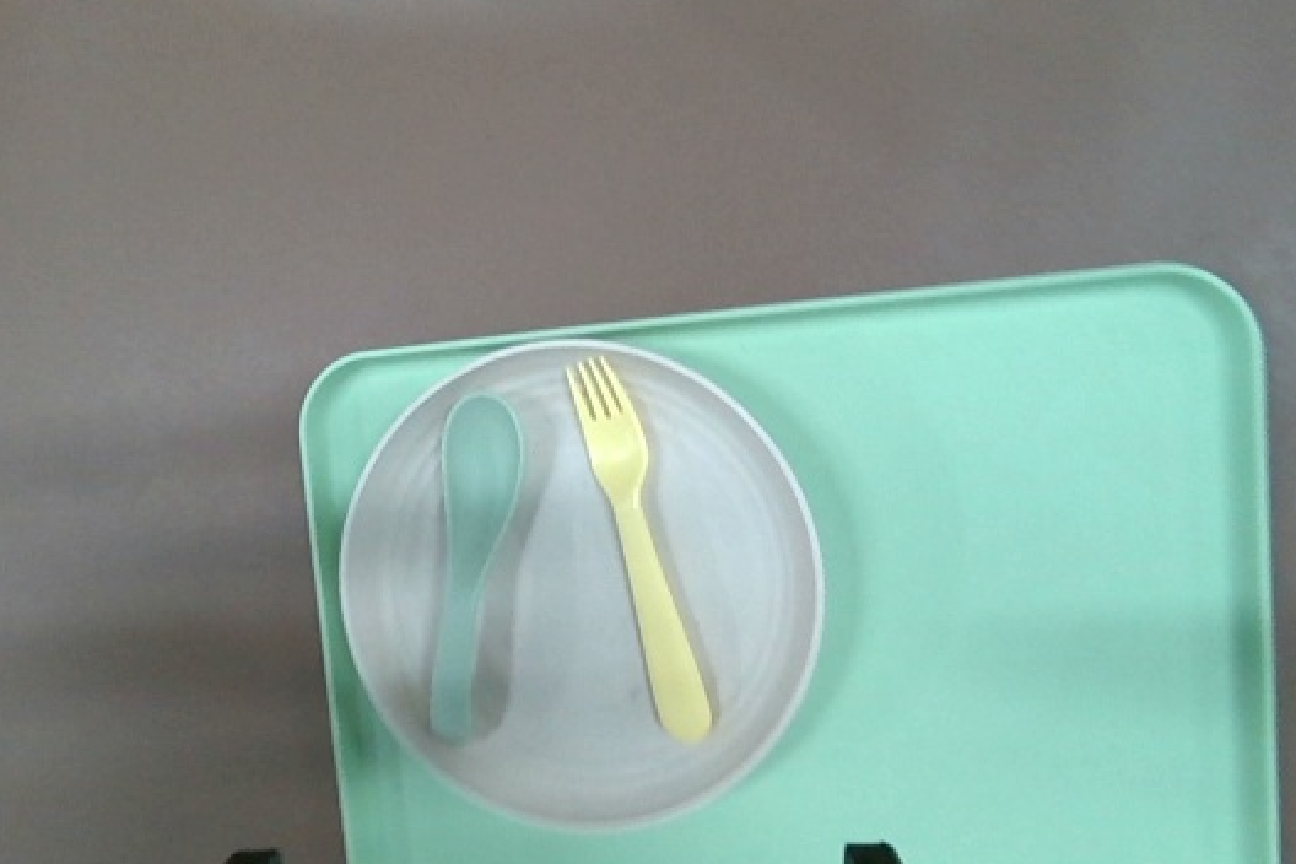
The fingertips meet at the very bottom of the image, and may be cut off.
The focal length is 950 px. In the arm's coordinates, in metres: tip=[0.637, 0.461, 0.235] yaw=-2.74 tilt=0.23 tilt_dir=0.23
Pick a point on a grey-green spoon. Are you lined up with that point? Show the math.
Grey-green spoon: at (472, 563)
Going straight down, the gripper lands at: (727, 617)
Offset right in the image ≈ -0.103 m
Offset up in the image ≈ 0.024 m
Image right, in the arm's axes = (cos(yaw), sin(yaw)) = (cos(-2.74), sin(-2.74)) = (-0.920, -0.391)
Image up, in the arm's axes = (-sin(yaw), cos(yaw)) = (0.391, -0.920)
Move = offset right * image right + offset up * image up = -0.103 * (-0.920, -0.391) + 0.024 * (0.391, -0.920) = (0.104, 0.018) m
Goal = tip + move = (0.637, 0.461) + (0.104, 0.018) = (0.741, 0.479) m
Distance to move = sqrt(0.104^2 + 0.018^2) = 0.106 m
Lined up (within 0.02 m)? 0.106 >= 0.02, so no
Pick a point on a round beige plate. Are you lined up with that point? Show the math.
Round beige plate: at (568, 663)
Going straight down, the gripper lands at: (727, 617)
Offset right in the image ≈ -0.069 m
Offset up in the image ≈ -0.022 m
Image right, in the arm's axes = (cos(yaw), sin(yaw)) = (cos(-2.74), sin(-2.74)) = (-0.920, -0.391)
Image up, in the arm's axes = (-sin(yaw), cos(yaw)) = (0.391, -0.920)
Move = offset right * image right + offset up * image up = -0.069 * (-0.920, -0.391) + (-0.022) * (0.391, -0.920) = (0.055, 0.047) m
Goal = tip + move = (0.637, 0.461) + (0.055, 0.047) = (0.692, 0.508) m
Distance to move = sqrt(0.055^2 + 0.047^2) = 0.072 m
Lined up (within 0.02 m)? 0.072 >= 0.02, so no
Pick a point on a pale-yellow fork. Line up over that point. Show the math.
Pale-yellow fork: at (646, 558)
Going straight down, the gripper lands at: (727, 617)
Offset right in the image ≈ -0.033 m
Offset up in the image ≈ 0.026 m
Image right, in the arm's axes = (cos(yaw), sin(yaw)) = (cos(-2.74), sin(-2.74)) = (-0.920, -0.391)
Image up, in the arm's axes = (-sin(yaw), cos(yaw)) = (0.391, -0.920)
Move = offset right * image right + offset up * image up = -0.033 * (-0.920, -0.391) + 0.026 * (0.391, -0.920) = (0.041, -0.011) m
Goal = tip + move = (0.637, 0.461) + (0.041, -0.011) = (0.678, 0.450) m
Distance to move = sqrt(0.041^2 + (-0.011)^2) = 0.042 m
Lined up already (within 0.02 m)? 0.042 >= 0.02, so no
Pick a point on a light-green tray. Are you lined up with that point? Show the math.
Light-green tray: at (1017, 614)
Going straight down, the gripper lands at: (727, 617)
Offset right in the image ≈ 0.113 m
Offset up in the image ≈ 0.003 m
Image right, in the arm's axes = (cos(yaw), sin(yaw)) = (cos(-2.74), sin(-2.74)) = (-0.920, -0.391)
Image up, in the arm's axes = (-sin(yaw), cos(yaw)) = (0.391, -0.920)
Move = offset right * image right + offset up * image up = 0.113 * (-0.920, -0.391) + 0.003 * (0.391, -0.920) = (-0.103, -0.047) m
Goal = tip + move = (0.637, 0.461) + (-0.103, -0.047) = (0.534, 0.414) m
Distance to move = sqrt((-0.103)^2 + (-0.047)^2) = 0.113 m
Lined up (within 0.02 m)? 0.113 >= 0.02, so no
